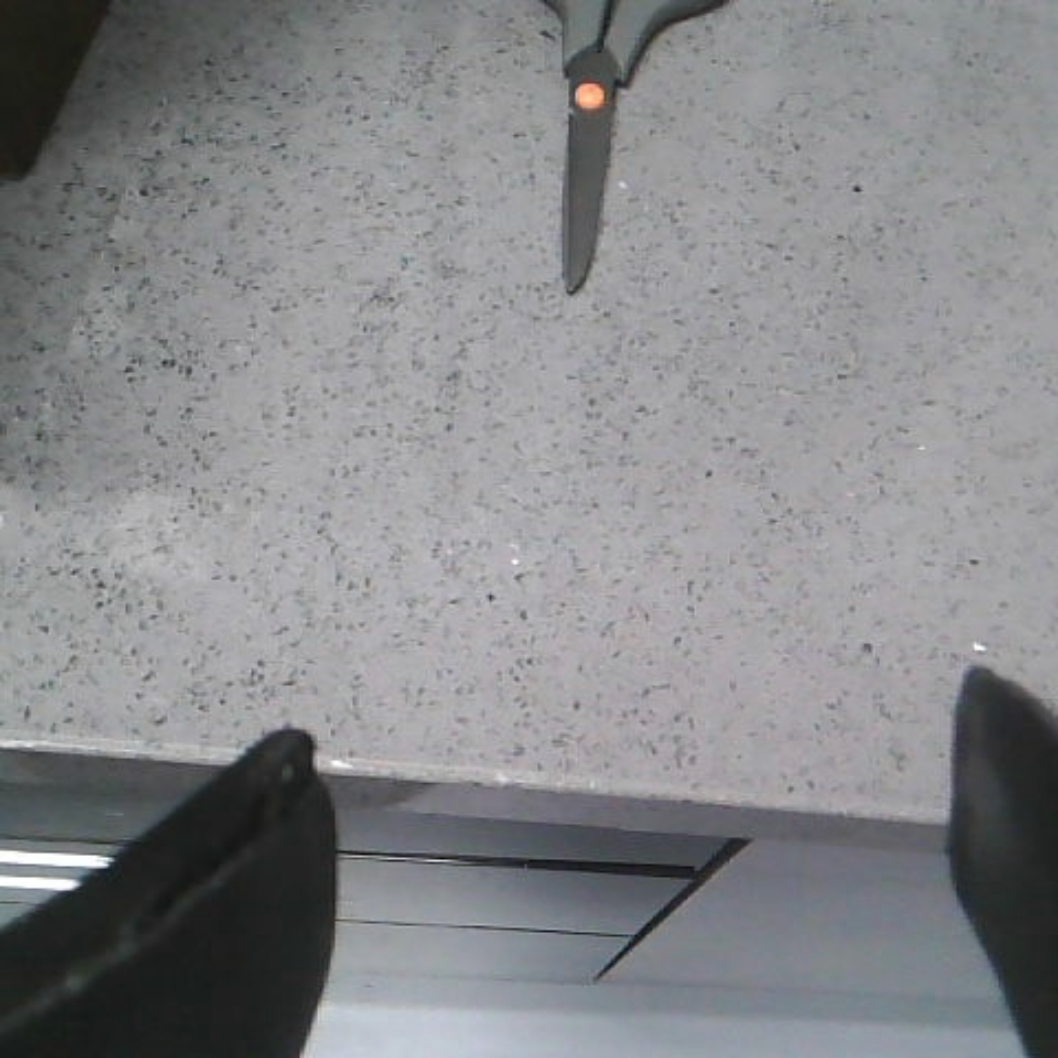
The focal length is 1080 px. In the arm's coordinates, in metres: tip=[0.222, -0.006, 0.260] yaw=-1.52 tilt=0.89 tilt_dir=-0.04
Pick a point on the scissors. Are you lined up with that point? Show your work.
Scissors: at (594, 49)
Spot straight below the gripper: (583, 984)
Gap right in the picture: about 0.002 m
Gap up in the picture: about 0.303 m
Picture right, in the arm's axes = (cos(yaw), sin(yaw)) = (cos(-1.52), sin(-1.52)) = (0.051, -0.999)
Picture up, in the arm's axes = (-sin(yaw), cos(yaw)) = (0.999, 0.051)
Move = gap right * picture right + gap up * picture up = 0.002 * (0.051, -0.999) + 0.303 * (0.999, 0.051) = (0.303, 0.013) m
Goal = tip + move = (0.222, -0.006) + (0.303, 0.013) = (0.525, 0.007) m
Distance to move = sqrt(0.303^2 + 0.013^2) = 0.303 m
Lined up (within 0.02 m)? 0.303 >= 0.02, so no
